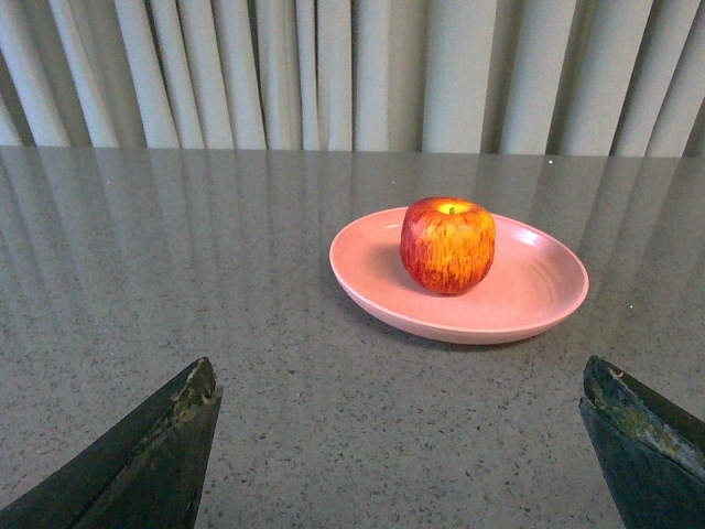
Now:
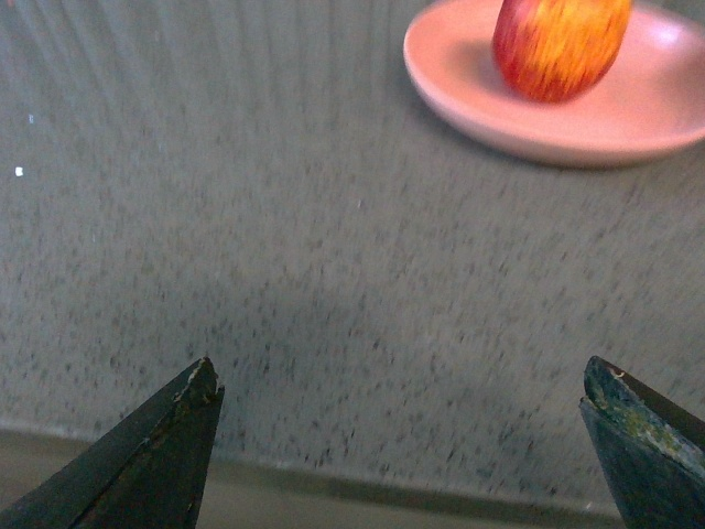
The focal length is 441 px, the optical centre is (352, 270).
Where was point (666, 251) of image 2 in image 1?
[560, 414]
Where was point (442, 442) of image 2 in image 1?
out of view
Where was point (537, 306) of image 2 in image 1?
[460, 478]
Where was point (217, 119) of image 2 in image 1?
[168, 323]
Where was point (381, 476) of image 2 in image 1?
out of view
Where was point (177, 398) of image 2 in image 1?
on the gripper
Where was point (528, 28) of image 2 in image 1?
[423, 241]
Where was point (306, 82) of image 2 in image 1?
[249, 285]
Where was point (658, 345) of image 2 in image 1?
[566, 504]
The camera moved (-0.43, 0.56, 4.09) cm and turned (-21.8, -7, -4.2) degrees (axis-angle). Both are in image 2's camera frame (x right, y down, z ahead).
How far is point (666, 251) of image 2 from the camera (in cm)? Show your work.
In image 1: (560, 414)
Lens distortion: small
With the camera's turn undone = (560, 414) rotated by (21.8, 7, 4.2) degrees = (611, 262)
Disparity in x = 611 - 666 = -55 px
Pixels from centre = 611 - 352 = 259 px
Depth = (focal length * move right - pixels from centre * move ahead) / disparity = (441 * (-0.43) - 259 * 4.09) / (-55) = (-189.63 - 1059.31) / (-55) = -1248.94 / (-55) = 22.7 cm
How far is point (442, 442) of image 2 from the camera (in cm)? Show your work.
In image 1: out of view, so can't triangulate
Estimated depth: about 15.9 cm
